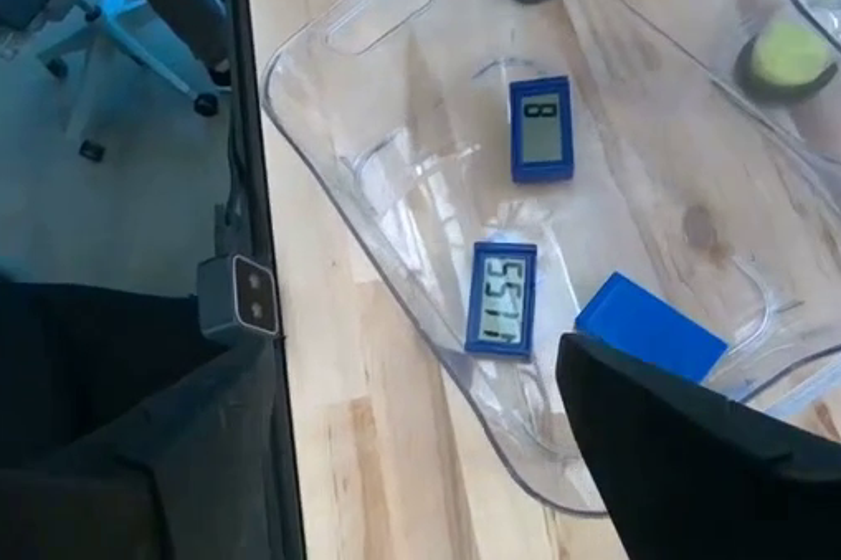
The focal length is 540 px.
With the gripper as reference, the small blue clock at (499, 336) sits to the right.
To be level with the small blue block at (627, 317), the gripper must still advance 14.4 cm.
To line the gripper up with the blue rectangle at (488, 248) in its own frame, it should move 5.1 cm right and 4.1 cm down.
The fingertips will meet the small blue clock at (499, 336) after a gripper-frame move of 5.4 cm right, 7.9 cm down and 15.6 cm forward.
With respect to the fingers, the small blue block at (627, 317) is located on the right.
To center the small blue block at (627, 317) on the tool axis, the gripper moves 11.4 cm right and 6.3 cm down.
